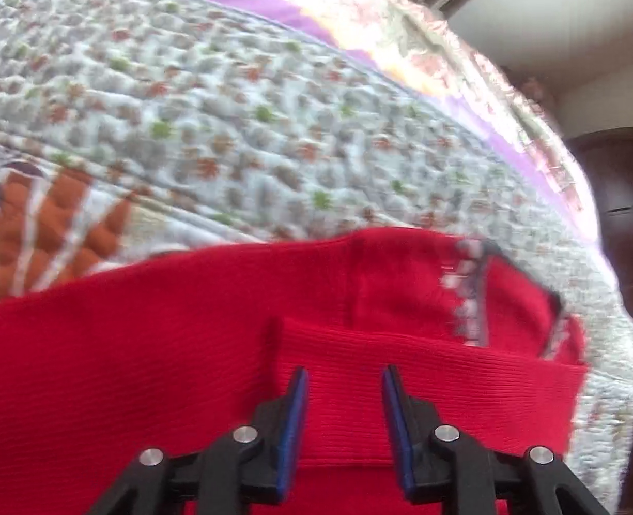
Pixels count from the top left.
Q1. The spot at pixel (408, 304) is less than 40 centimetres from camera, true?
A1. yes

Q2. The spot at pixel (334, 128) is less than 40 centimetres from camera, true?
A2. yes

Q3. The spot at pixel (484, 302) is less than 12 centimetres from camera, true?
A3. no

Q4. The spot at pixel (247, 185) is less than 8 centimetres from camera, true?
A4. no

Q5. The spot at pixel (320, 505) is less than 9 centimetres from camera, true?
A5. no

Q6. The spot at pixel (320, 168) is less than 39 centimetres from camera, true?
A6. yes

